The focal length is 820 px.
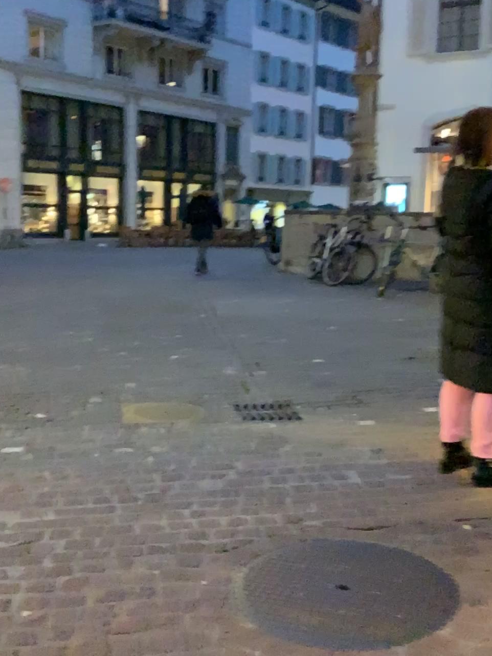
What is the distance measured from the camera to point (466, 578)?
2691mm

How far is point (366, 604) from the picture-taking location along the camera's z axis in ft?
8.35

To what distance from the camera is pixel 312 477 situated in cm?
369

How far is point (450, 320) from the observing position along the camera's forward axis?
3.52m

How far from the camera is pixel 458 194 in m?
3.42

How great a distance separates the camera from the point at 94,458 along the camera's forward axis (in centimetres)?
394

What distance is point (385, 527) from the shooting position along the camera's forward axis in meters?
3.12

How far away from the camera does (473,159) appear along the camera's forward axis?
3.35 meters

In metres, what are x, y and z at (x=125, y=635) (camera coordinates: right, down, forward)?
(-0.35, 0.88, 2.38)

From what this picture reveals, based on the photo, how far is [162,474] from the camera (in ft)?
12.2

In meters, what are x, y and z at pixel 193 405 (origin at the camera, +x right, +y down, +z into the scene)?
(-0.31, 0.46, 4.87)

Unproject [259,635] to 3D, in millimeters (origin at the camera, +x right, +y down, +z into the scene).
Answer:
(38, 884, 2379)
